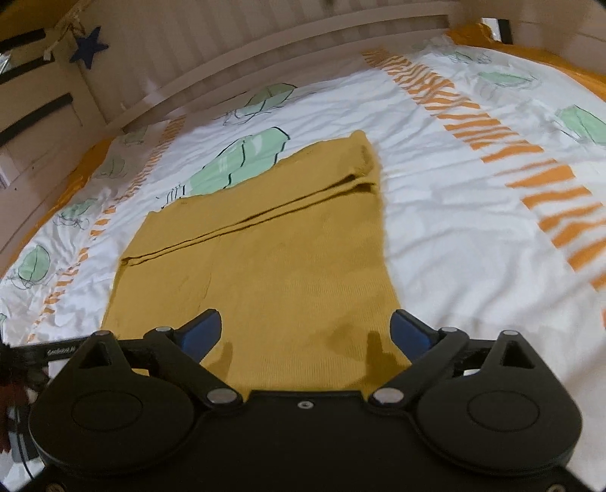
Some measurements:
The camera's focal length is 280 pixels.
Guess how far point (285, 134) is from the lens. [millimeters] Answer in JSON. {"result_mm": 522}
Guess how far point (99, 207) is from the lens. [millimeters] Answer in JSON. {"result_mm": 691}
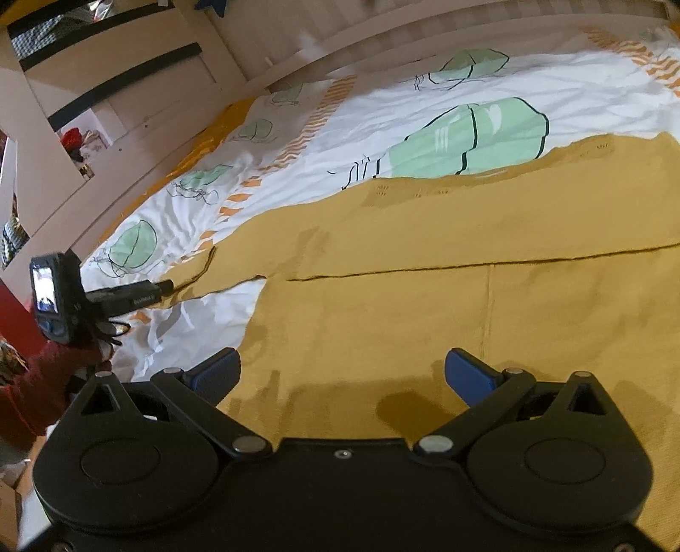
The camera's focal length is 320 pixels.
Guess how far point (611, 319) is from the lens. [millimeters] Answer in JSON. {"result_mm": 120}
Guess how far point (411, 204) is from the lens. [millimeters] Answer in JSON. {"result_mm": 287}
